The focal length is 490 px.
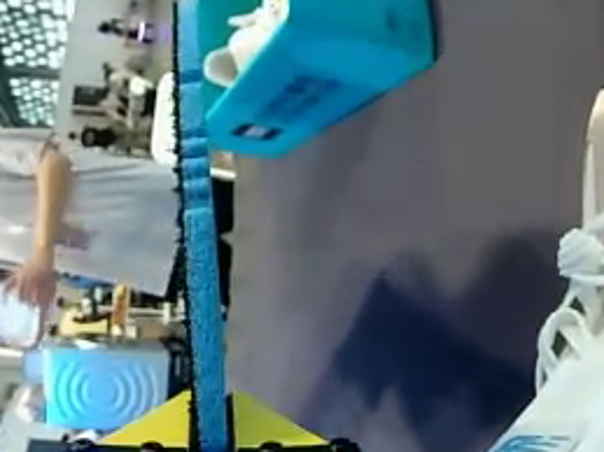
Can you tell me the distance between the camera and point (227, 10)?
0.708 m

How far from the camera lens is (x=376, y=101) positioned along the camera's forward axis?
478 millimetres

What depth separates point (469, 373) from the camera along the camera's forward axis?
33.7cm

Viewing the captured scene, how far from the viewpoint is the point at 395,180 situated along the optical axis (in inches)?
17.63

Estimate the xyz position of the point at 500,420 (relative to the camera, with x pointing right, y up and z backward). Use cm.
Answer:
(14.1, -13.2, -30.1)

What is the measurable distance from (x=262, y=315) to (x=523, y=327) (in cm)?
48.8

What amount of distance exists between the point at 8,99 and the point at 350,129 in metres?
7.939

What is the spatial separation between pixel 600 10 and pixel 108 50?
727.5cm

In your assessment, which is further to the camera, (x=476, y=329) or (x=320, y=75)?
(x=320, y=75)

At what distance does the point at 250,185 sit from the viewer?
2.712 feet

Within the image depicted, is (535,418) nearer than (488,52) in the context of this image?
Yes

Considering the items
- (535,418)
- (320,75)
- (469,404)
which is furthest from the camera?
(320,75)

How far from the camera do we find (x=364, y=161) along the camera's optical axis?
498mm

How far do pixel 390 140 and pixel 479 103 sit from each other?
121 millimetres

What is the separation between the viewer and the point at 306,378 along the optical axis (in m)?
0.578

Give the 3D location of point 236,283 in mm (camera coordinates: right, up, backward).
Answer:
(-115, -102, -865)

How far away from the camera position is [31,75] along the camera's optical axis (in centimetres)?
660.7
